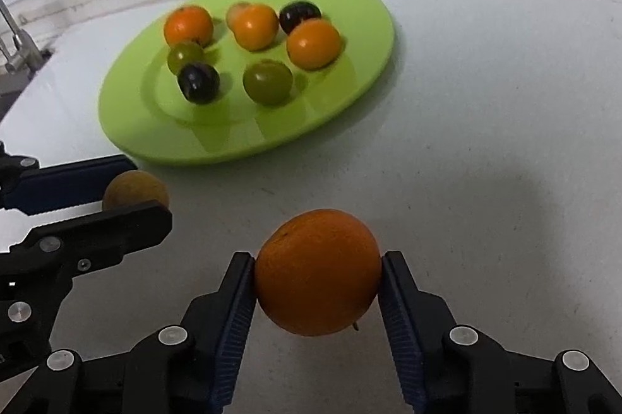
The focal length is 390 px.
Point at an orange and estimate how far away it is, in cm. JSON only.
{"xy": [319, 266], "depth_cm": 9.9}
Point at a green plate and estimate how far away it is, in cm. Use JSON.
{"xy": [144, 112], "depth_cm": 24.7}
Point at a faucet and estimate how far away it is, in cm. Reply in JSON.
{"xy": [28, 55], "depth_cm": 37.5}
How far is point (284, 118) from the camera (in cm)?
21.4
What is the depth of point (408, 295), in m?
0.090
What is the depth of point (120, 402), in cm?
5.9
